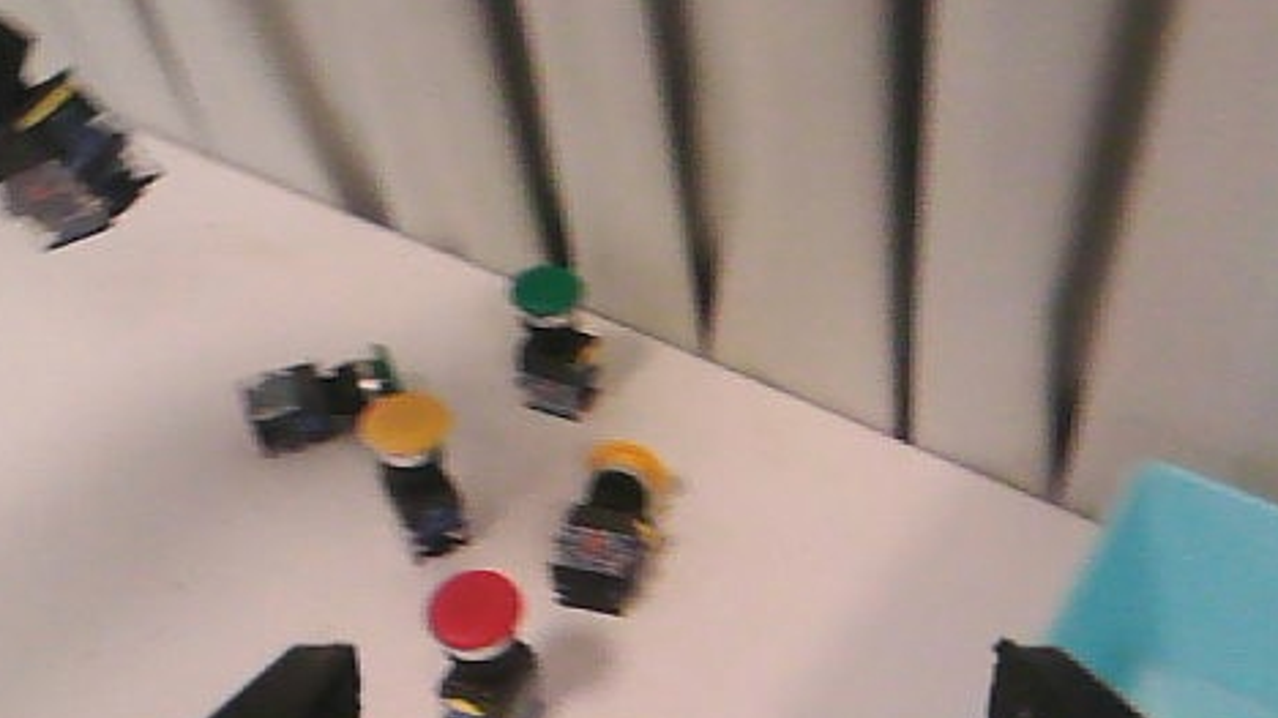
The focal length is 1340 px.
Set the gripper width for the red button at (476, 607): how wide is it? Use cm. Round it. 4 cm
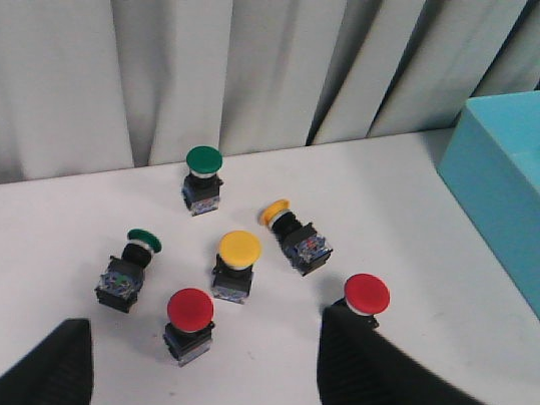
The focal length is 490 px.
Set the gripper width for the yellow button at (240, 248): how wide is it? Use cm. Round it. 4 cm
